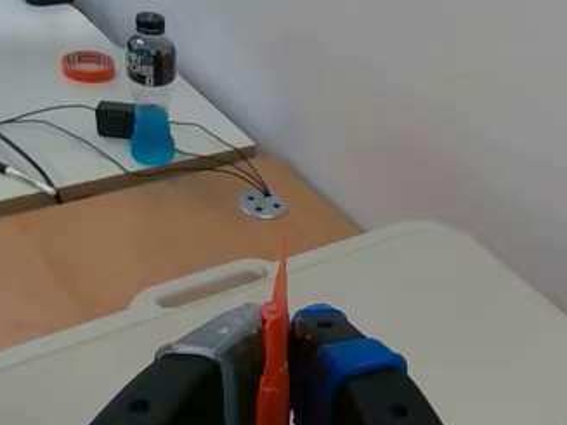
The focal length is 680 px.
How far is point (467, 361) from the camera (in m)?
0.577
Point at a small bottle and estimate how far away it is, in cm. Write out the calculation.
Position in the image: (149, 51)
Edges: (150, 13), (150, 165)
Size in pixels = 165 - 13 = 152 px
True size ≈ 22.9 cm
Distance = focal length × true size / size in pixels = 680 × 22.9 / 152 = 102.4 cm
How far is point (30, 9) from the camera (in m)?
1.397
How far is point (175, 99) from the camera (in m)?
1.230
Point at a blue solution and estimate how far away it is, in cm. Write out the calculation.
Position in the image: (149, 144)
Edges: (152, 104), (152, 165)
Size in pixels = 165 - 104 = 61 px
True size ≈ 9.3 cm
Distance = focal length × true size / size in pixels = 680 × 9.3 / 61 = 103.7 cm
